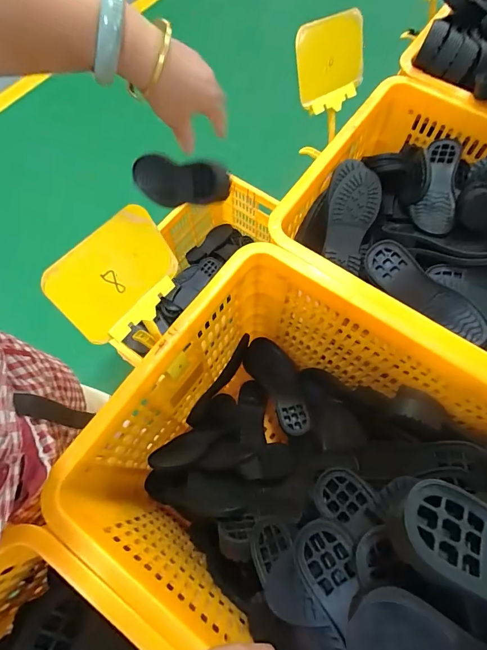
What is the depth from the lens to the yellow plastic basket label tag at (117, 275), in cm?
40.5
